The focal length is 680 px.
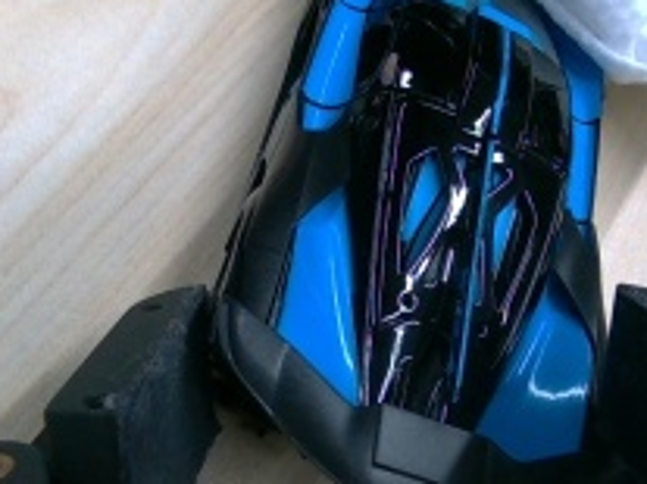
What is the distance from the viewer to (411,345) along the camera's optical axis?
99 mm

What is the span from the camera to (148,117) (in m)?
0.135

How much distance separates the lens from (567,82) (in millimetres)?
132

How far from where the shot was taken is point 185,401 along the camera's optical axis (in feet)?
0.265

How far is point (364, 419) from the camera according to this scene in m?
0.088

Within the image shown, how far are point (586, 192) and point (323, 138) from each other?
4.8 centimetres

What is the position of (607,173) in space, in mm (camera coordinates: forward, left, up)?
(171, -73, 17)

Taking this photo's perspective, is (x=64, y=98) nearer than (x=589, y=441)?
No

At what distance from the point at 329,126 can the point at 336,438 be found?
5.3 centimetres

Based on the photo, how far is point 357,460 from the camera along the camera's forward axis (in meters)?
0.085

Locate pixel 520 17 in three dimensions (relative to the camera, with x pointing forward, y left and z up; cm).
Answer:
(13.0, -3.7, 4.2)

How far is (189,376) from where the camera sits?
0.271 feet

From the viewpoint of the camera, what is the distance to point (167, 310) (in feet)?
0.277

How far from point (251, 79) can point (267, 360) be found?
81 mm

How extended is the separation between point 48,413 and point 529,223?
8.0 cm

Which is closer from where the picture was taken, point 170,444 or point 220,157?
point 170,444

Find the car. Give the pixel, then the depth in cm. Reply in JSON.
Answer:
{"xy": [439, 223], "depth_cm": 10.8}

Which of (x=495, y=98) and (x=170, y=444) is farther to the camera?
(x=495, y=98)
